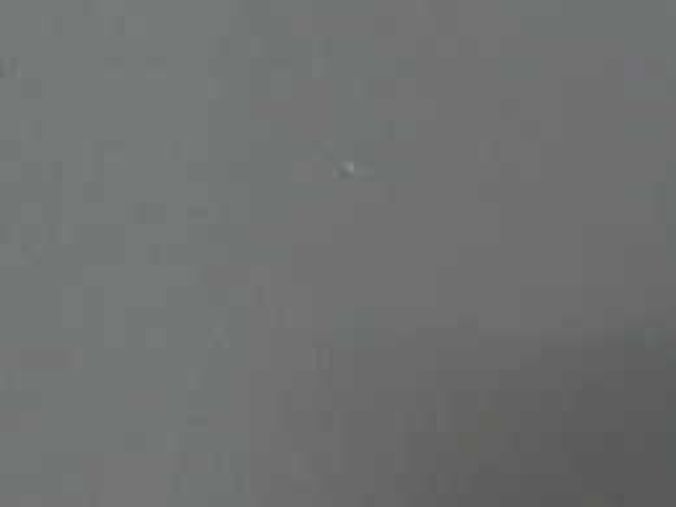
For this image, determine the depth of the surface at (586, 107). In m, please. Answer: 0.180 m
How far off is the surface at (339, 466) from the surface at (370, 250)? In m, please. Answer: 0.031 m
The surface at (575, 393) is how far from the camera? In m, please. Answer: 0.173 m
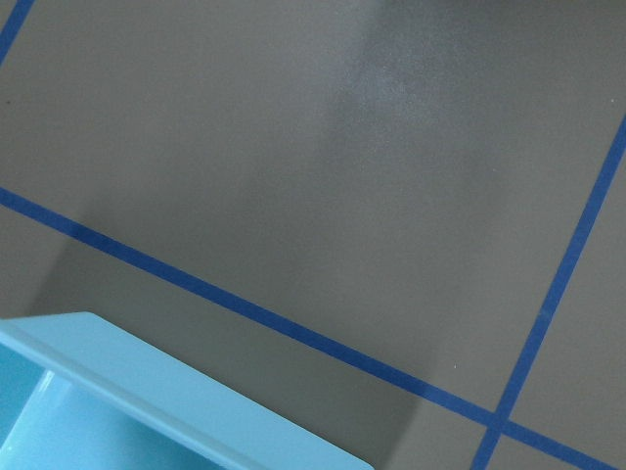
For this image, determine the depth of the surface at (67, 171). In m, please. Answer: 0.292 m
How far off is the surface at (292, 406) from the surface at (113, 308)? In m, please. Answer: 0.132 m
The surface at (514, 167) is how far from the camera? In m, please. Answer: 0.298 m
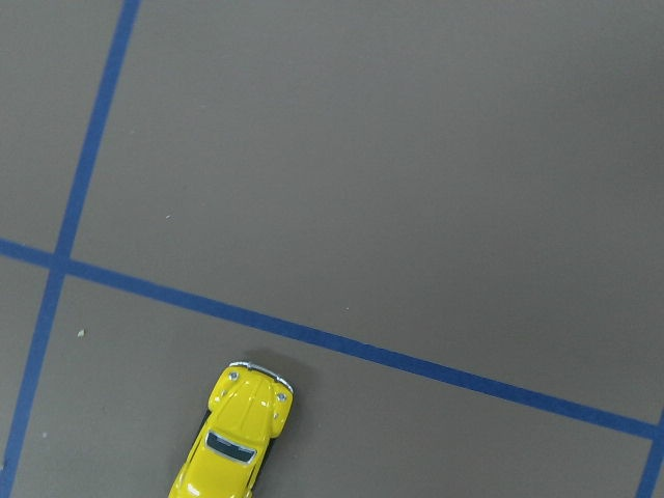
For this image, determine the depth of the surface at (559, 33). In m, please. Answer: 0.298 m
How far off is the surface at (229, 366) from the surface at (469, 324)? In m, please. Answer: 0.154 m
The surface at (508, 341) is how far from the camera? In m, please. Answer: 0.310 m
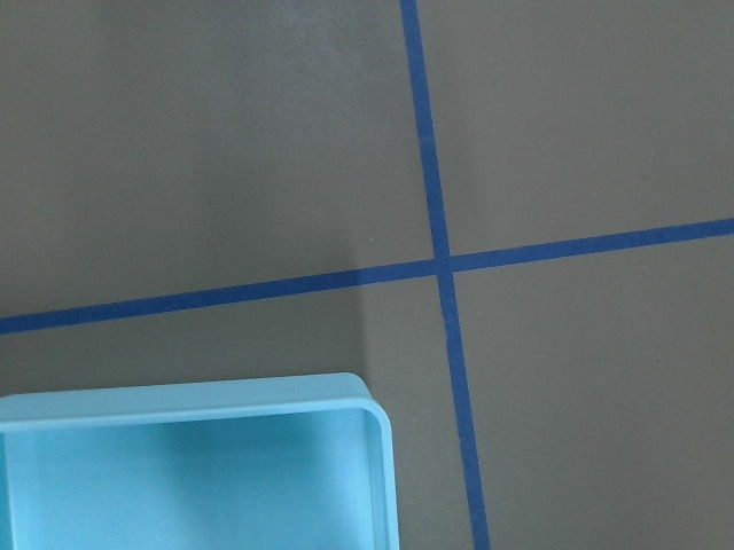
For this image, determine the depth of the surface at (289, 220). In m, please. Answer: 0.325 m
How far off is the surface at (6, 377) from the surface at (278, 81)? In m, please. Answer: 0.248 m
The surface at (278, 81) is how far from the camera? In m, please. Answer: 0.322 m
